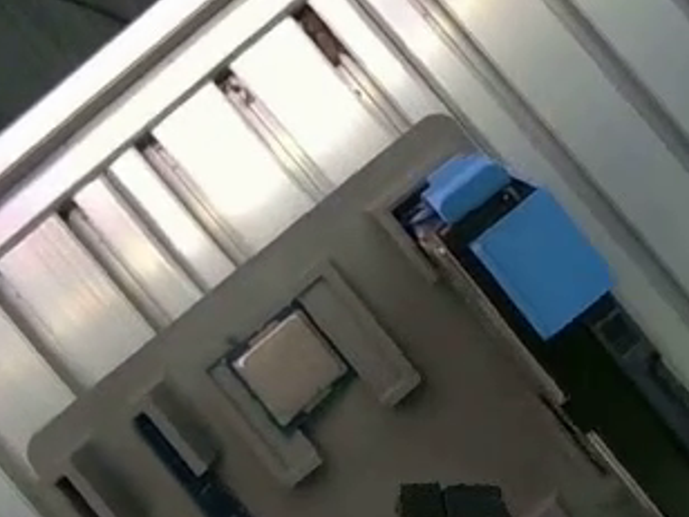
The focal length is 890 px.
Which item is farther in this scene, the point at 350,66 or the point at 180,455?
the point at 350,66

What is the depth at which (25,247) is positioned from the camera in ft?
1.160

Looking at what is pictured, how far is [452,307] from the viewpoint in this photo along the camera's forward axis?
337 millimetres

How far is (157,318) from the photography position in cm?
35.3

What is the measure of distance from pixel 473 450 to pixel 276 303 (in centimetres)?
9.3

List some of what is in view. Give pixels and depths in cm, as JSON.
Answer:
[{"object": "blue rail", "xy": [522, 247], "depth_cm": 18.7}]

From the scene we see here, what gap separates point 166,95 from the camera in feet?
1.141

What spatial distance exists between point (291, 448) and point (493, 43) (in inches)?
6.81

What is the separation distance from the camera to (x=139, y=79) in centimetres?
35.8

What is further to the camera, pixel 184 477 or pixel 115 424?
pixel 115 424

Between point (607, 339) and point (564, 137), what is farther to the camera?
point (564, 137)

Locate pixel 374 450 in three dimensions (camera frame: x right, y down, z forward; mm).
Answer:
(12, 72, 342)

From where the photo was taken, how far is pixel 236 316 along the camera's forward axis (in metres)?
0.341

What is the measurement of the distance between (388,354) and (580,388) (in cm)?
14.6

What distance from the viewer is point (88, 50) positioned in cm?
119.2

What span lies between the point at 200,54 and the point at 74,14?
931mm

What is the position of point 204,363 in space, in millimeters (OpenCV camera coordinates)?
(-52, 39, 340)

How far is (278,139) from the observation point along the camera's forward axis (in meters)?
0.353
